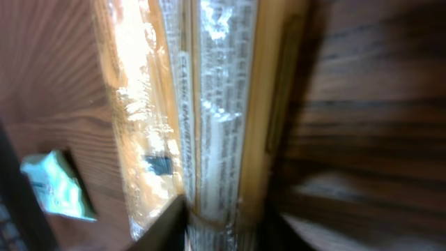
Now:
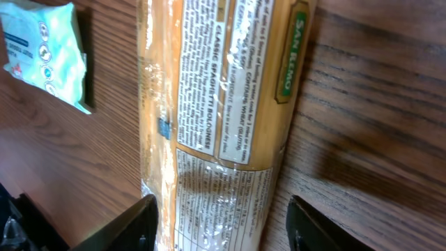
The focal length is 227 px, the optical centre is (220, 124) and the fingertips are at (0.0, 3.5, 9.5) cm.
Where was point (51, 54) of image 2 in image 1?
[54, 187]
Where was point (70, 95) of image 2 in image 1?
[77, 211]
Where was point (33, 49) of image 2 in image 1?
[45, 188]
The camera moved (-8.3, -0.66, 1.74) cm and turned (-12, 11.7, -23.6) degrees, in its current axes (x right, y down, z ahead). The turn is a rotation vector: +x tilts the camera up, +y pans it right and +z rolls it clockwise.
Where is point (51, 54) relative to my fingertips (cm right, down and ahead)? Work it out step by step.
Same point in image 1: (54, 187)
Lens distortion: small
Without the rotation = (54, 187) rotated by (12, -11.7, 23.6) degrees = (-33, 51)
Parallax in x = -33 - 51 = -84 px
Pixels from centre = -33 - 220 = -253 px
Depth = (focal length * move right - pixels from centre * move ahead) / parallax = (227 * (-8.3) - (-253) * 1.74) / (-84) = (-1884.1 - (-440.22)) / (-84) = -1443.88 / (-84) = 17.2 cm
Right of the camera: about -13.0 cm
Down from the camera: about -5.4 cm
From the fingertips = (right, down, depth) - fingertips = (-13.0, -5.4, 17.2) - (0.0, 3.5, 9.5) = (-13.0, -8.9, 7.7) cm
Between the fingers? no
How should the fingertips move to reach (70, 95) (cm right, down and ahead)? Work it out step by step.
Same point in image 1: (77, 211)
Lens distortion: small
Without the rotation = (77, 211) rotated by (12, -11.7, 23.6) degrees = (-9, 89)
Parallax in x = -9 - 70 = -79 px
Pixels from centre = -9 - 220 = -229 px
Depth = (focal length * move right - pixels from centre * move ahead) / parallax = (227 * (-8.3) - (-229) * 1.74) / (-79) = (-1884.1 - (-398.46)) / (-79) = -1485.64 / (-79) = 18.8 cm
Right of the camera: about -12.7 cm
Down from the camera: about -2.4 cm
From the fingertips = (right, down, depth) - fingertips = (-12.7, -2.4, 18.8) - (0.0, 3.5, 9.5) = (-12.7, -5.9, 9.3) cm
Between the fingers? no
